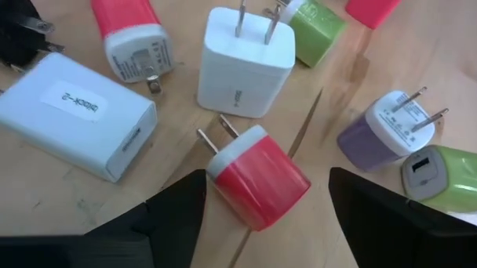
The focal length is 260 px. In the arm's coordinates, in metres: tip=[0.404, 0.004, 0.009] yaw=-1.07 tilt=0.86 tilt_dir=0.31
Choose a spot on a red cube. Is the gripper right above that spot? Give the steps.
Red cube: pixel (256, 180)
Where the gripper would land: (275, 182)
Offset right in the image ≈ -0.010 m
Offset up in the image ≈ -0.001 m
Image right, in the arm's axes = (cos(yaw), sin(yaw)) = (cos(-1.07), sin(-1.07)) = (0.480, -0.877)
Image up, in the arm's axes = (-sin(yaw), cos(yaw)) = (0.877, 0.480)
Move = offset right × image right + offset up × image up = -0.010 × (0.480, -0.877) + (-0.001) × (0.877, 0.480) = (-0.006, 0.008) m
Goal = tip + move = (0.404, 0.004) + (-0.006, 0.008) = (0.398, 0.012) m
Distance to move = √((-0.006)² + 0.008²) = 0.010 m
Lined up (within 0.02 m)? 0.010 < 0.02, so yes
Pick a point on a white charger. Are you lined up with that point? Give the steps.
White charger: pixel (245, 64)
Where the gripper would land: (275, 182)
Offset right in the image ≈ -0.018 m
Offset up in the image ≈ 0.044 m
Image right, in the arm's axes = (cos(yaw), sin(yaw)) = (cos(-1.07), sin(-1.07)) = (0.480, -0.877)
Image up, in the arm's axes = (-sin(yaw), cos(yaw)) = (0.877, 0.480)
Move = offset right × image right + offset up × image up = -0.018 × (0.480, -0.877) + 0.044 × (0.877, 0.480) = (0.030, 0.037) m
Goal = tip + move = (0.404, 0.004) + (0.030, 0.037) = (0.434, 0.041) m
Distance to move = √(0.030² + 0.037²) = 0.048 m
Lined up (within 0.02 m)? 0.048 ≥ 0.02, so no
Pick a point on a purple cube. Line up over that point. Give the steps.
Purple cube: pixel (388, 129)
Where the gripper would land: (275, 182)
Offset right in the image ≈ 0.052 m
Offset up in the image ≈ 0.025 m
Image right, in the arm's axes = (cos(yaw), sin(yaw)) = (cos(-1.07), sin(-1.07)) = (0.480, -0.877)
Image up, in the arm's axes = (-sin(yaw), cos(yaw)) = (0.877, 0.480)
Move = offset right × image right + offset up × image up = 0.052 × (0.480, -0.877) + 0.025 × (0.877, 0.480) = (0.047, -0.034) m
Goal = tip + move = (0.404, 0.004) + (0.047, -0.034) = (0.451, -0.030) m
Distance to move = √(0.047² + (-0.034)²) = 0.058 m
Lined up already (within 0.02 m)? 0.058 ≥ 0.02, so no
